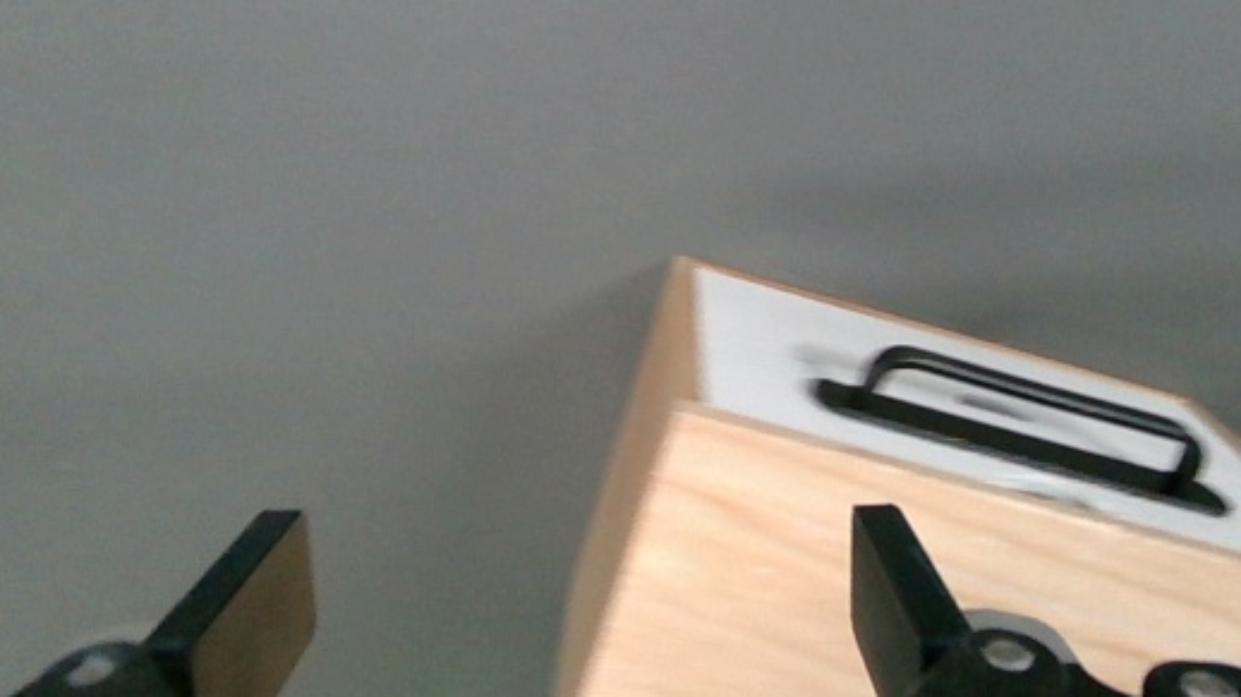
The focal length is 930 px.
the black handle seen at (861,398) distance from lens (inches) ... 16.7
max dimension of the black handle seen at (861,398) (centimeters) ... 16.7
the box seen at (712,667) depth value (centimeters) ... 40.7
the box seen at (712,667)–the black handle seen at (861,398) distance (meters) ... 0.135
